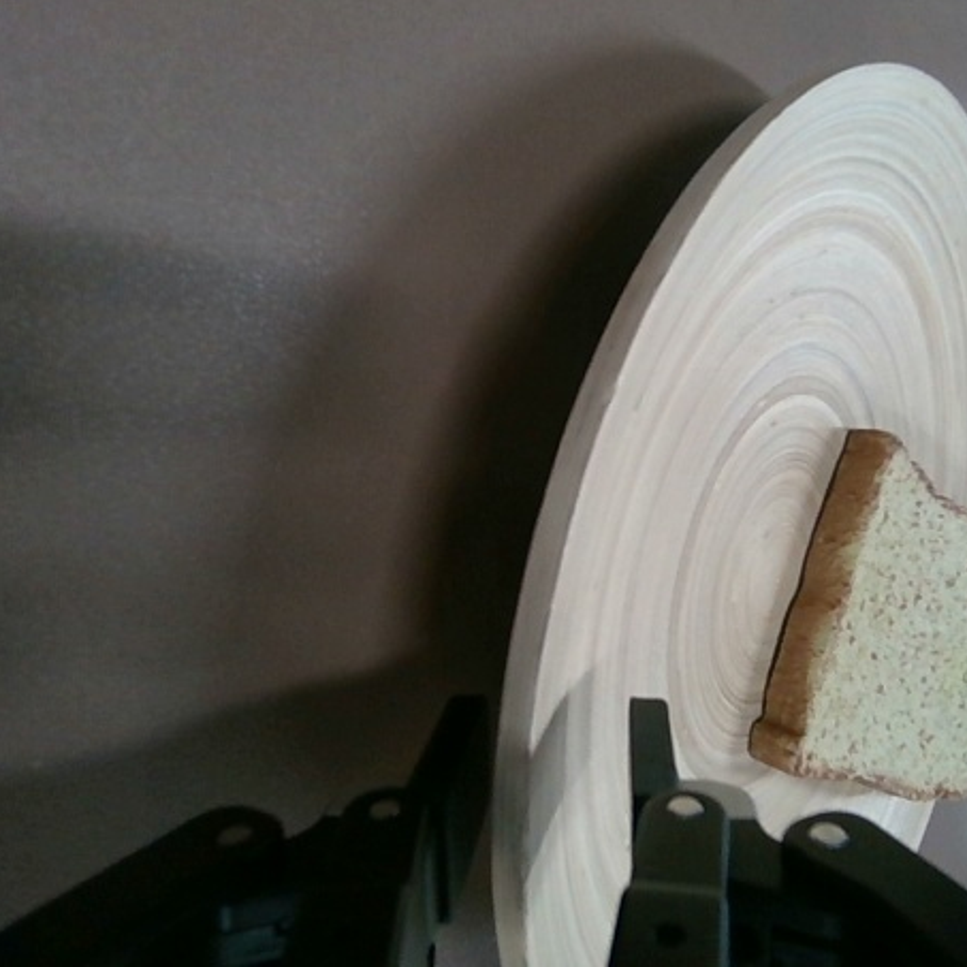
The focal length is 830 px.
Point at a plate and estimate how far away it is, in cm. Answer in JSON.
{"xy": [822, 289], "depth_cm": 24.6}
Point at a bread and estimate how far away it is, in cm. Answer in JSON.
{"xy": [897, 662], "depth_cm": 29.7}
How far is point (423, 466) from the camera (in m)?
0.167
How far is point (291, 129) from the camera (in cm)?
13.4
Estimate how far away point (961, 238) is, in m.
0.287
